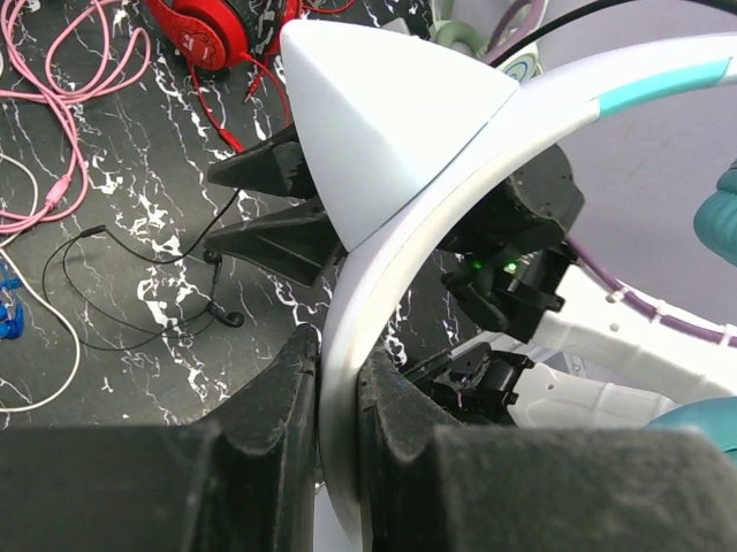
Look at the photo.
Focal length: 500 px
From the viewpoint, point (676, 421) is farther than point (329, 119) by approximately 67 millimetres.
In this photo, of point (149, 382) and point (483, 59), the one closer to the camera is point (149, 382).
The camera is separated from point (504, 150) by 96 millimetres.
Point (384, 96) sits 101 millimetres from the camera.
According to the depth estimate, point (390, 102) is 100 millimetres from the camera.
